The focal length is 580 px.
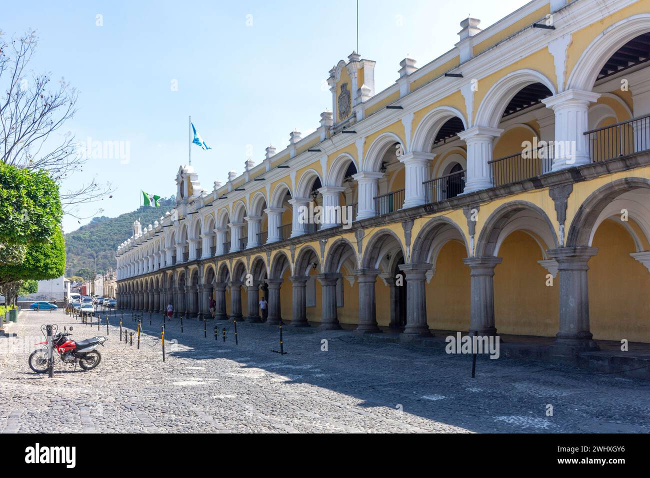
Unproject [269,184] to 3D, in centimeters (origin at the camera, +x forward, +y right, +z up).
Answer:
(3039, -294, 289)

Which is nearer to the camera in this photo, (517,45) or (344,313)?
(517,45)

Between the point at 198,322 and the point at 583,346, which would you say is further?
the point at 198,322

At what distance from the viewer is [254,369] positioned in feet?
45.2

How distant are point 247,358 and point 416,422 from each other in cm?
866

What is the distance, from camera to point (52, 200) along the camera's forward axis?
1611 cm

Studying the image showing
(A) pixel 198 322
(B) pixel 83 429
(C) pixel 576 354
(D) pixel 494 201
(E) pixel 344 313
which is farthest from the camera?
(A) pixel 198 322

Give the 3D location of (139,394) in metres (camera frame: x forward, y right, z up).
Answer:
(10.32, -3.32, -2.79)

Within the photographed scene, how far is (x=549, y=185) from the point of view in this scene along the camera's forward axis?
13.6 m

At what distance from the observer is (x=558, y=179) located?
13.3 meters

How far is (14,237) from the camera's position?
1490 cm

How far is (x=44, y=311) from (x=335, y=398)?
67283 mm

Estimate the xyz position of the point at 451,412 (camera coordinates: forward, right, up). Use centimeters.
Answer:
(873, 191, -262)

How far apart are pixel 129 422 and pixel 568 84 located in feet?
38.3

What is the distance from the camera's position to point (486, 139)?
16141 millimetres

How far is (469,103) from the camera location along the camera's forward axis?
646 inches

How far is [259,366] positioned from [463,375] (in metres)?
4.99

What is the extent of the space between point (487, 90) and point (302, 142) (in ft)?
41.4

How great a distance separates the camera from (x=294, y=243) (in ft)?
88.2

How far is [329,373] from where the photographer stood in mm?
13172

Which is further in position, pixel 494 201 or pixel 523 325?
pixel 523 325

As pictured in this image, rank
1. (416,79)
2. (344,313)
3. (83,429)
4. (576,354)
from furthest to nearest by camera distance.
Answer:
(344,313) > (416,79) > (576,354) > (83,429)
